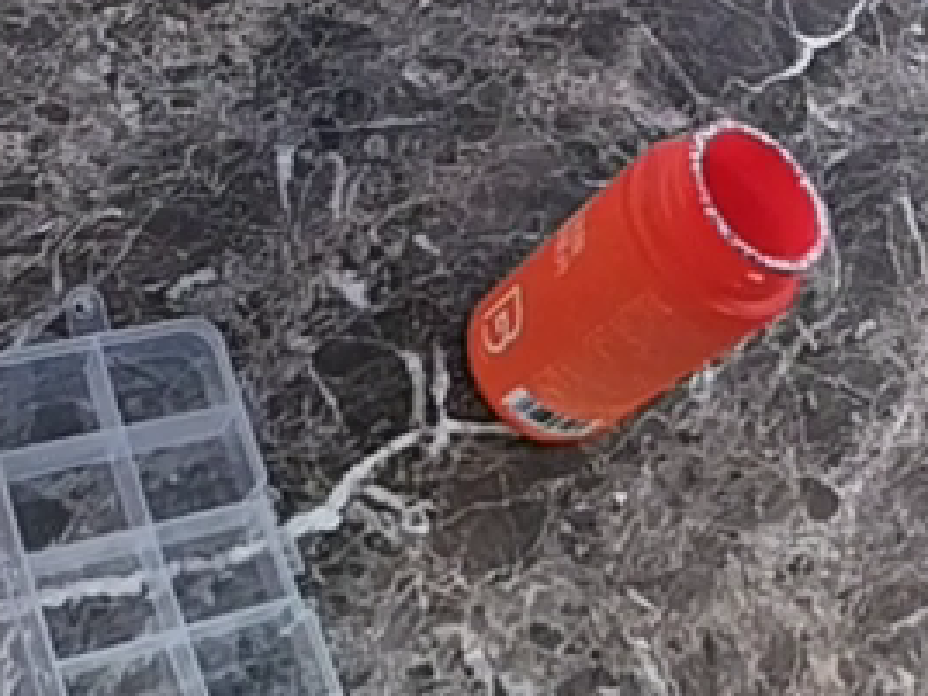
the uncapped orange bottle located at column 642, row 285 - width (mm) = 52
the uncapped orange bottle located at column 642, row 285 distance from viewpoint (mm) = 279
